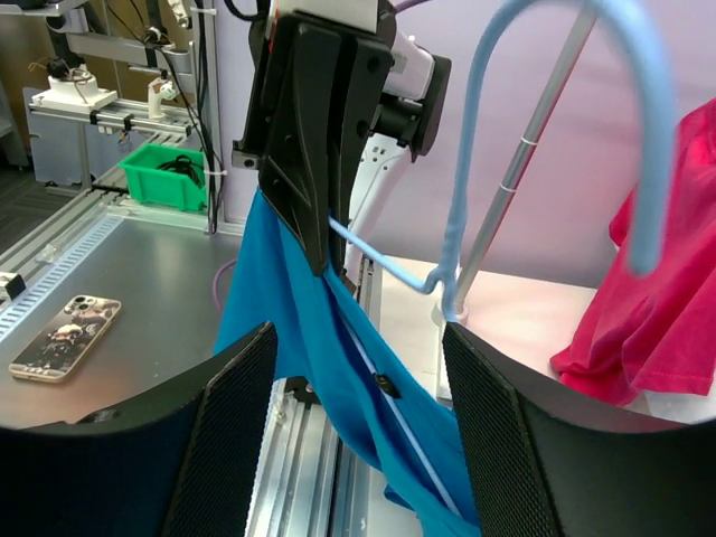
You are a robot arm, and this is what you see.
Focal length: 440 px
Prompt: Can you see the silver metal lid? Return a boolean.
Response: False

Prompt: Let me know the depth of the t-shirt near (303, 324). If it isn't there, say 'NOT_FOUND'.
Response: It's roughly 26.4 cm from the lens.

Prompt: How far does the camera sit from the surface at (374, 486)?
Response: Looks like 49.7 cm.

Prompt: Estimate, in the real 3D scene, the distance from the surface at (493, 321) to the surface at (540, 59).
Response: 42.4 cm

